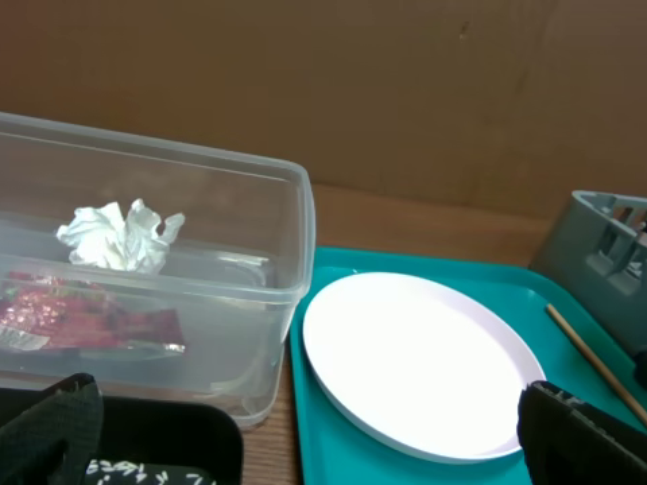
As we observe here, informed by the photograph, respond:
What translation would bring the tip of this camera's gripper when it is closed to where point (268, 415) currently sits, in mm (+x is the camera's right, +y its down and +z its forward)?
(-31, 76, 180)

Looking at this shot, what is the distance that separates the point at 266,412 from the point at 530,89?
1.743 feet

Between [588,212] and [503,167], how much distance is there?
0.174 meters

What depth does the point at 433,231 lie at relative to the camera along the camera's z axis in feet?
1.851

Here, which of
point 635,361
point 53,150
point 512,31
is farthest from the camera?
point 512,31

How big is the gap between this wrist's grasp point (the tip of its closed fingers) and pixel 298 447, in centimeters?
19.3

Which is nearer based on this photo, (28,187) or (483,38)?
(28,187)

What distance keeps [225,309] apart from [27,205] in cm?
26.6

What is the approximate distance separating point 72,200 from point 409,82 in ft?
1.353

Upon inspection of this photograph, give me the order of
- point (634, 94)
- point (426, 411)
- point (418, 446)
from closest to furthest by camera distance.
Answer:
point (418, 446), point (426, 411), point (634, 94)

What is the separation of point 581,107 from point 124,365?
2.068 feet

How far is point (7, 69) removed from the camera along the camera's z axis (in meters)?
0.520

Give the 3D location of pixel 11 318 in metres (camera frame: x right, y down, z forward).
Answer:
(-0.180, 0.044, 0.245)

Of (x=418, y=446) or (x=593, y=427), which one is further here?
(x=418, y=446)

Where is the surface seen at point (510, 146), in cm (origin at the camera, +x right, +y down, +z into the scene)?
(26.0, -13.4, 61.5)

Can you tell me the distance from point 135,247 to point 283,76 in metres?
0.326

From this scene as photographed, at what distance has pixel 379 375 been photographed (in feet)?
1.052

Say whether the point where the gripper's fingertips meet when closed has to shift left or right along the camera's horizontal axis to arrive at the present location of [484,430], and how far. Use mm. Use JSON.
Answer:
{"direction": "right", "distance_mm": 111}

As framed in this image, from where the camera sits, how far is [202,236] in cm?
40.5

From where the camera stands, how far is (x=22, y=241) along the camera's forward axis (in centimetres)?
36.6

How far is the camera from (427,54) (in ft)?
1.787

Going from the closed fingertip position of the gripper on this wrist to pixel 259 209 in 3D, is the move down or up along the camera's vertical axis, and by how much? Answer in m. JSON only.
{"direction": "up", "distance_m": 0.063}

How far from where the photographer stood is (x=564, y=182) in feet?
2.136

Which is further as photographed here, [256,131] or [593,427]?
[256,131]

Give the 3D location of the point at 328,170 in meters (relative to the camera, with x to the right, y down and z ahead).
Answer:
(0.006, -0.100, 0.612)

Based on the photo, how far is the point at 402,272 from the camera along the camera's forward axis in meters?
0.454

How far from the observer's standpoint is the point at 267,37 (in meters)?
0.521
